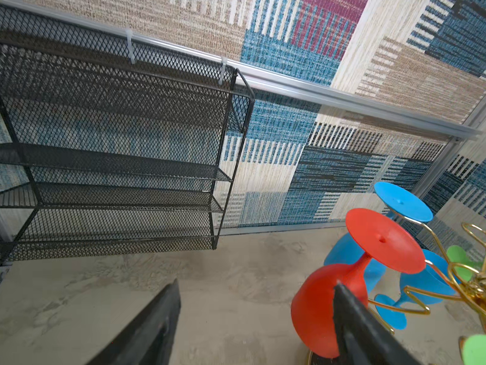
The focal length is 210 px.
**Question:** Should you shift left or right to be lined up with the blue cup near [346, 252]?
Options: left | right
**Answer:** right

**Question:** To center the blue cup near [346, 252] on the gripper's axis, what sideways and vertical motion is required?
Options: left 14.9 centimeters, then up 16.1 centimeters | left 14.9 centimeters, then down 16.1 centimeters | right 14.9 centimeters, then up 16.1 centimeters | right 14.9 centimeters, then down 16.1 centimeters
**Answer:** right 14.9 centimeters, then down 16.1 centimeters

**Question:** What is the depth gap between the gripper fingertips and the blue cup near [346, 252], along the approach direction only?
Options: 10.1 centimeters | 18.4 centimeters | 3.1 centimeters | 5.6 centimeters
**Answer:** 18.4 centimeters

